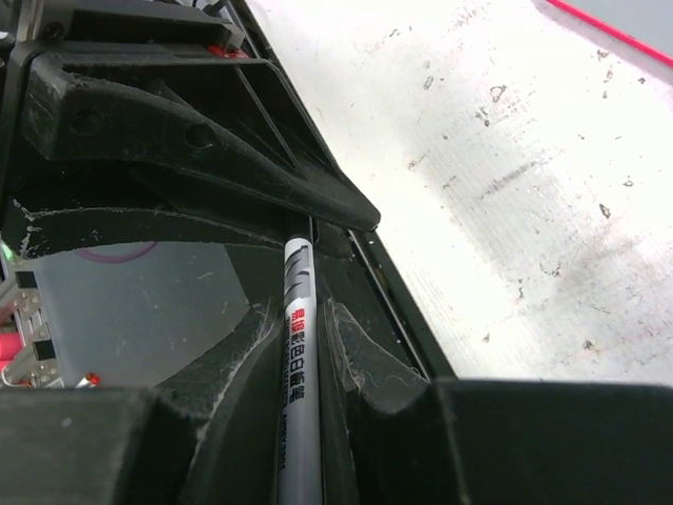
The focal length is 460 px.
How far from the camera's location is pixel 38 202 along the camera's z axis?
4.82 inches

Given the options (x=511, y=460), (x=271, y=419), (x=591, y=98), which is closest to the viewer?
(x=511, y=460)

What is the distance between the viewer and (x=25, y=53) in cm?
10.1

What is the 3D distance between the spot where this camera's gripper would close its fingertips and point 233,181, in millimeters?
47

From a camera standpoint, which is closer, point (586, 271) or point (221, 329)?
point (586, 271)

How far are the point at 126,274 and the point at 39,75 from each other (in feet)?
1.76

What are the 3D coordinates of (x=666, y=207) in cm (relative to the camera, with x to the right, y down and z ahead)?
(22.1, -3.0, 31.6)

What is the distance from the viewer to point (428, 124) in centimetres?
39.8

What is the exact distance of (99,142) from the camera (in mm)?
114

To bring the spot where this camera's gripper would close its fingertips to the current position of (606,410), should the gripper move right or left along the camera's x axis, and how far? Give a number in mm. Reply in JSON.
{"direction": "right", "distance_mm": 30}

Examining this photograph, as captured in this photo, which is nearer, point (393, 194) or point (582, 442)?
point (582, 442)

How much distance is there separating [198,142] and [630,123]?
0.32 meters

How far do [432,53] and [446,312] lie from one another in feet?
0.73

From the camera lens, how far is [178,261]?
0.54m

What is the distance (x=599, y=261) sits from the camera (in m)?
0.33

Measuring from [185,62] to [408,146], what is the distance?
0.963 feet

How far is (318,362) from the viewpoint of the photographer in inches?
4.60

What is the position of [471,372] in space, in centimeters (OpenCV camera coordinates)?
(10.8, 9.7, 37.4)

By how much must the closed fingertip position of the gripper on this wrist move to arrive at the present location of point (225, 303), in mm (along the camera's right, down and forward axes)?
(-112, 39, 352)

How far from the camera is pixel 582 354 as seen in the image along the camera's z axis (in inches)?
13.25

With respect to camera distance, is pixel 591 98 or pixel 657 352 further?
pixel 591 98

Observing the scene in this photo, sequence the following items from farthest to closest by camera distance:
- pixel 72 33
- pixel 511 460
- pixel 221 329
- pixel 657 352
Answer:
1. pixel 221 329
2. pixel 657 352
3. pixel 72 33
4. pixel 511 460

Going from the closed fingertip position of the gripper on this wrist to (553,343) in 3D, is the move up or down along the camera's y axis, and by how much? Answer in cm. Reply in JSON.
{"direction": "down", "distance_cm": 4.9}

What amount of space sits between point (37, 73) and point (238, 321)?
411 millimetres

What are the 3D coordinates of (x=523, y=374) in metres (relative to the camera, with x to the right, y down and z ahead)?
(0.141, 0.092, 0.355)

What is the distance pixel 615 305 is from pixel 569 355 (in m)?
0.05

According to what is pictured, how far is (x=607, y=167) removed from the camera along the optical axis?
1.096ft
